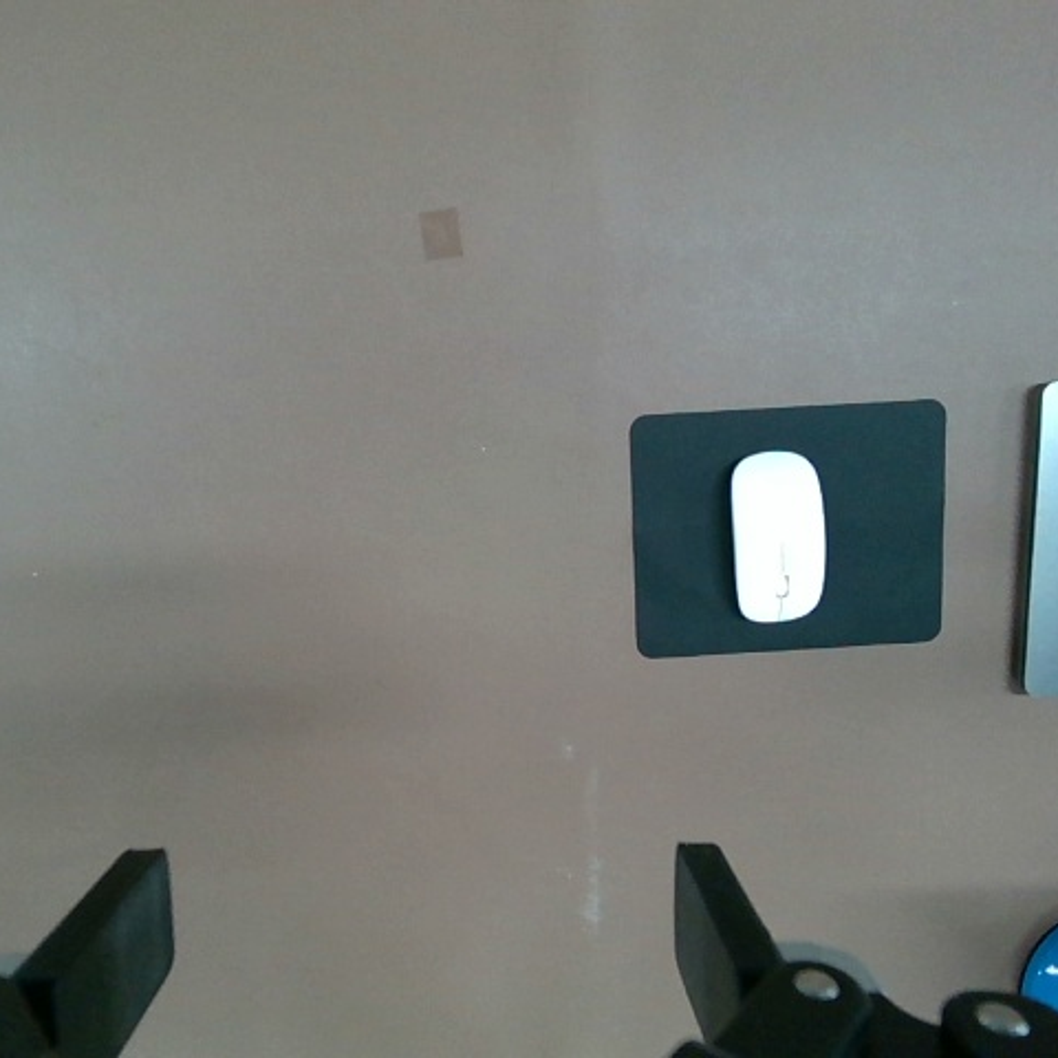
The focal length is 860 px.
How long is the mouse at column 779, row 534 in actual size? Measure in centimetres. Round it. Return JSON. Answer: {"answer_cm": 11}
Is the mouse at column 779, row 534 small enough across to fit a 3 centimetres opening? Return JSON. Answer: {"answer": false}
